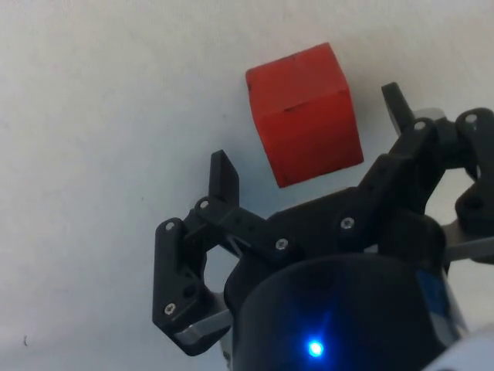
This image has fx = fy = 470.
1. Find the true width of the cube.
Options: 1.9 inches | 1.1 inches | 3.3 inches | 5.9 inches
1.9 inches
